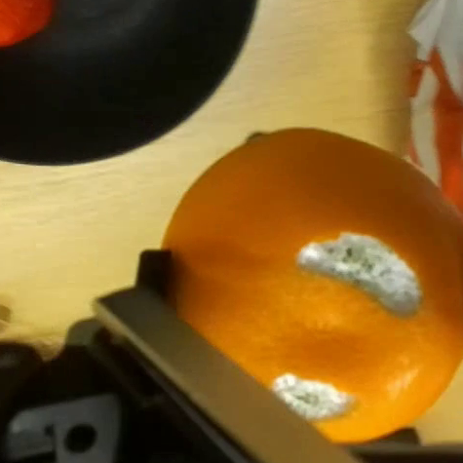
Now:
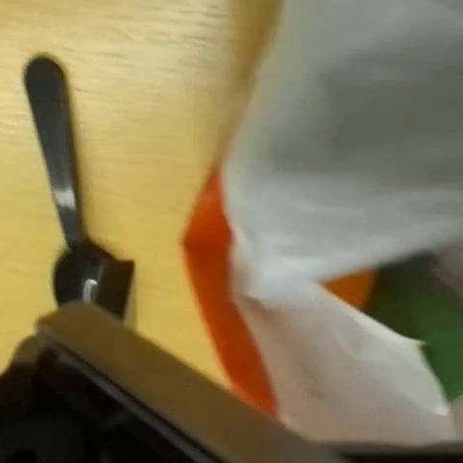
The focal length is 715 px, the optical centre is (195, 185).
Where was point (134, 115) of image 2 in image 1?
hidden
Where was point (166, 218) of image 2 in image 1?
hidden
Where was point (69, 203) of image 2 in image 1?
hidden
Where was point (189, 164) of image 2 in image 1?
hidden
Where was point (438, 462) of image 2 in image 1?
on the gripper
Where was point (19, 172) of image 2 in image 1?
hidden
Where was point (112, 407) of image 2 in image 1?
on the gripper
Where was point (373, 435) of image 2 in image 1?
out of view
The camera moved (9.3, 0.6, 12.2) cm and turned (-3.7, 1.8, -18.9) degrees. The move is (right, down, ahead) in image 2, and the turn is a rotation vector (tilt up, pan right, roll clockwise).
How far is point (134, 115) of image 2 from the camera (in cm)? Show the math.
Same point in image 1: hidden, so can't triangulate
Estimated depth ≈ 29.9 cm
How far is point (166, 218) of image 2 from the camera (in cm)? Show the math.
Same point in image 1: hidden, so can't triangulate
Estimated depth ≈ 33.6 cm
